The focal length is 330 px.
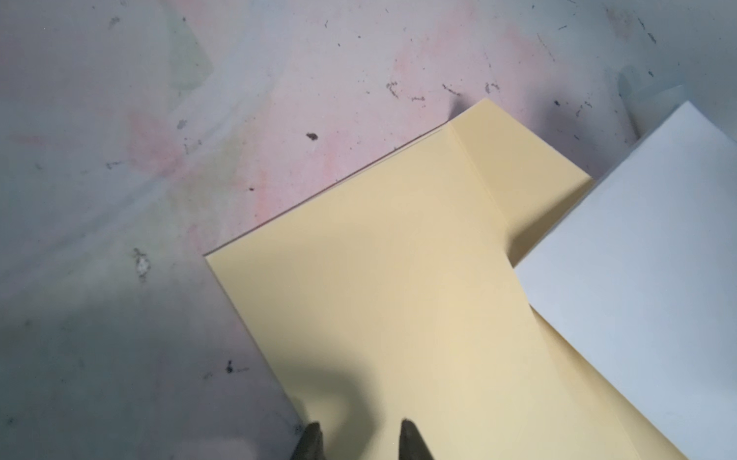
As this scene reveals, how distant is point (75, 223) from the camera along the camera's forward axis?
86 millimetres

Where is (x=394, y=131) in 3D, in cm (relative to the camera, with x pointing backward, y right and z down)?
(-13.4, 1.0, -3.6)

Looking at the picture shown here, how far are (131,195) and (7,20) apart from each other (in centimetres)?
5.6

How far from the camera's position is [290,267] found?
0.10 meters

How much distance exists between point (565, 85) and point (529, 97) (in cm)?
3.3

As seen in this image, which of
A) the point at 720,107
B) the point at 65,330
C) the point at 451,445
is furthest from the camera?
the point at 720,107

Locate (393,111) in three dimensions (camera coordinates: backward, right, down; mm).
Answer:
(-137, 10, -45)

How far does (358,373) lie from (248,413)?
35 millimetres

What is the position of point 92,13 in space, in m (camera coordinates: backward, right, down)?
(-0.100, -0.084, -0.061)

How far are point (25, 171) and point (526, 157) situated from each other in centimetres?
16.8

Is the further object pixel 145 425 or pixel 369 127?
pixel 369 127

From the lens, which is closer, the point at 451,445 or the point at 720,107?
the point at 451,445

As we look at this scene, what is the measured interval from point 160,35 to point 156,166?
0.04 metres

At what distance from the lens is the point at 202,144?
10.4 centimetres

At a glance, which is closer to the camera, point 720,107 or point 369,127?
point 369,127

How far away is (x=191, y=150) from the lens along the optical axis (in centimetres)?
10.2

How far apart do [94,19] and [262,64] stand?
49mm

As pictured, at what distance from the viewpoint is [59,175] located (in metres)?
0.09

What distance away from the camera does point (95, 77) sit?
0.10m

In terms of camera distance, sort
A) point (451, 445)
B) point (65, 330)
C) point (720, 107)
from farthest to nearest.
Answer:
point (720, 107)
point (451, 445)
point (65, 330)

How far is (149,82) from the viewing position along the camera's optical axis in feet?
0.34

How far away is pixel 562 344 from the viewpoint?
14.1 centimetres

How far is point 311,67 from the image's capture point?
4.98 inches
